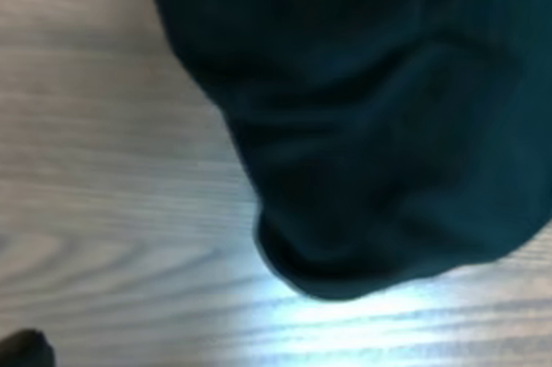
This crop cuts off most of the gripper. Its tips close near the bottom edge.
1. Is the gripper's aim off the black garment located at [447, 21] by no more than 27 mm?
No
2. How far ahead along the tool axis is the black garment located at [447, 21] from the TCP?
12.2 cm
